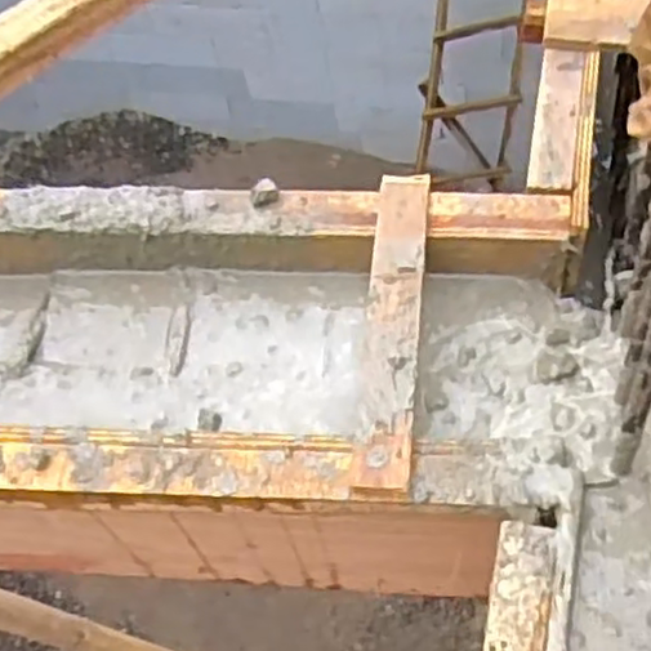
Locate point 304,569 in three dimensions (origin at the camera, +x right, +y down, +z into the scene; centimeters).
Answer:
(-2.0, 23.9, 89.4)

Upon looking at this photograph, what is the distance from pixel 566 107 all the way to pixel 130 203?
0.387 m

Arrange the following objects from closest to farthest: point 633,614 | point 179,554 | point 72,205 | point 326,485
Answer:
point 633,614
point 326,485
point 72,205
point 179,554

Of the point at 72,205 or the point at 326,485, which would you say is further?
the point at 72,205

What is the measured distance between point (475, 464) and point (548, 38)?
1.375 ft

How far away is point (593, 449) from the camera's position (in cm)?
64.1

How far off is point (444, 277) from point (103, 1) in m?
0.440

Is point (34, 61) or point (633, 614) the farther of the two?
point (34, 61)

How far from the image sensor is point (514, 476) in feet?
2.042

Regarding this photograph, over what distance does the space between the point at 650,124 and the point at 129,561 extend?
70.9 centimetres

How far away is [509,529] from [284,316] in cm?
28.4

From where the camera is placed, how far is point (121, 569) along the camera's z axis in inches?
38.01

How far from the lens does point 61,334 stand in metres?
0.816

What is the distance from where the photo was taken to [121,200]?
79.5 cm

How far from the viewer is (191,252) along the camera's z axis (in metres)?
0.798

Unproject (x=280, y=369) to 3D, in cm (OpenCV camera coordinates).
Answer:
(-3.7, 3.7, 76.3)

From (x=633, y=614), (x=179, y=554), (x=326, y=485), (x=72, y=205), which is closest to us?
(x=633, y=614)

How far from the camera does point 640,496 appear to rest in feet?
2.018

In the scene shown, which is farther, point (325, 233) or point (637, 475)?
point (325, 233)

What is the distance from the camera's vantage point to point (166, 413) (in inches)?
29.61

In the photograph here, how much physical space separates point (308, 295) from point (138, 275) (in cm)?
15.8

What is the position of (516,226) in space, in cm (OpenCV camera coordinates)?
(15.7, -8.1, 74.0)

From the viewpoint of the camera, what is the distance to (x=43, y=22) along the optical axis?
35.14 inches
